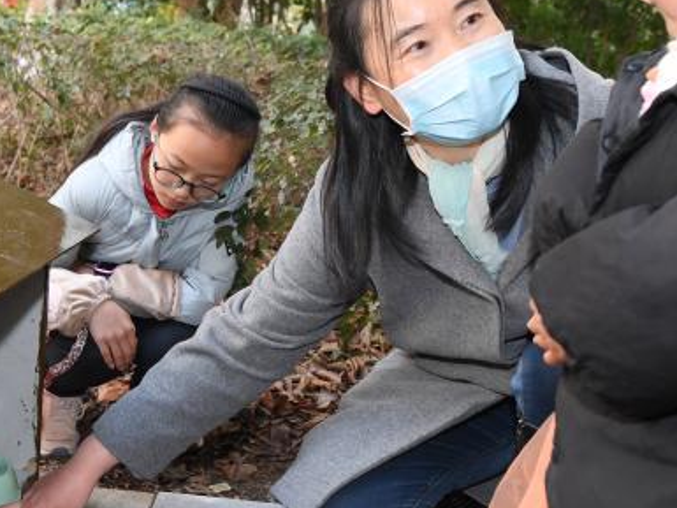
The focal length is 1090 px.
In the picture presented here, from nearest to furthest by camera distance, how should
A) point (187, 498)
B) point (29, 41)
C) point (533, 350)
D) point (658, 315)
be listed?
point (658, 315)
point (533, 350)
point (187, 498)
point (29, 41)

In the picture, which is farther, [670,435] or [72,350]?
[72,350]

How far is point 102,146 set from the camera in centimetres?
339

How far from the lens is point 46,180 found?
4733mm

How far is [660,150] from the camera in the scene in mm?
1397

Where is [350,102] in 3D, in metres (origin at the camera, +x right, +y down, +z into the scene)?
(0.03, -0.33, 2.35)

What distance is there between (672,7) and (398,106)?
808mm

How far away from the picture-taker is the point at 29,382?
2.69m

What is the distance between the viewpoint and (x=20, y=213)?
2400mm

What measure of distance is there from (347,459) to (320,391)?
5.47ft

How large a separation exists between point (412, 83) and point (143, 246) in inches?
55.1

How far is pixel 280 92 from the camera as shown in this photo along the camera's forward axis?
14.5 feet

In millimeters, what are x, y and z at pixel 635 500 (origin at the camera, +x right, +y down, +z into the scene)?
(374, 310, 1419)

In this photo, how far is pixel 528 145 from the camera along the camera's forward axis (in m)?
2.40

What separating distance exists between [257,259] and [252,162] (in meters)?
0.40

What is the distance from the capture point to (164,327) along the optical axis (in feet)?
10.9

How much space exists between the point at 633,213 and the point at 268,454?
2.50 metres

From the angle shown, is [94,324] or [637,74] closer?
[637,74]

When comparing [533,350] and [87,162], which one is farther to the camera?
[87,162]

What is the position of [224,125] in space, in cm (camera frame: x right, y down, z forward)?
(-32, -36, 302)

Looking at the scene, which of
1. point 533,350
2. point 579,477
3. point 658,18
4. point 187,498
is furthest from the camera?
point 658,18

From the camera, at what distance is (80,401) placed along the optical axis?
363 cm

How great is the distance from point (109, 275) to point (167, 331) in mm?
254
